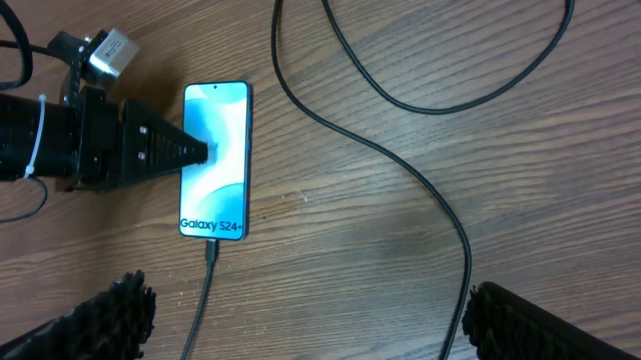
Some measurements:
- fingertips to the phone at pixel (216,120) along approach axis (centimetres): 24.8
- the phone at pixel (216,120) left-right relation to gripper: left
